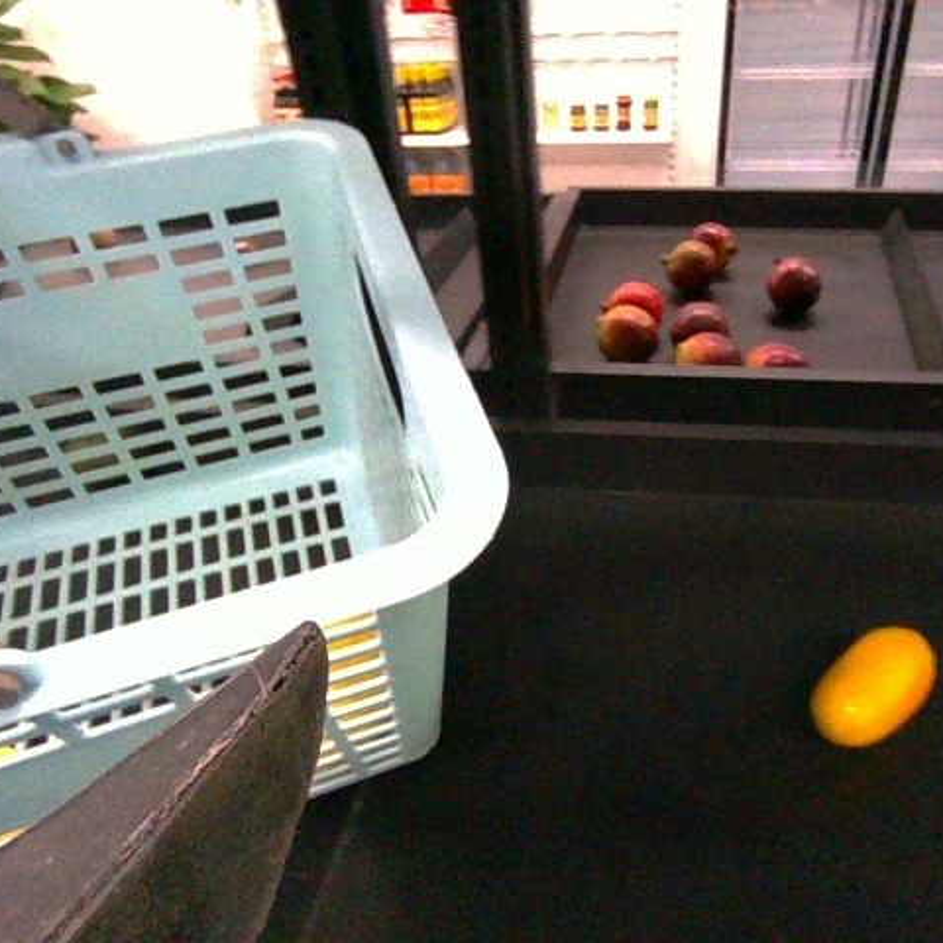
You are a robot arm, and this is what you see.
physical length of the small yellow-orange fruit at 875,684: 107 millimetres
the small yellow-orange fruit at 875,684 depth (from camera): 533 millimetres
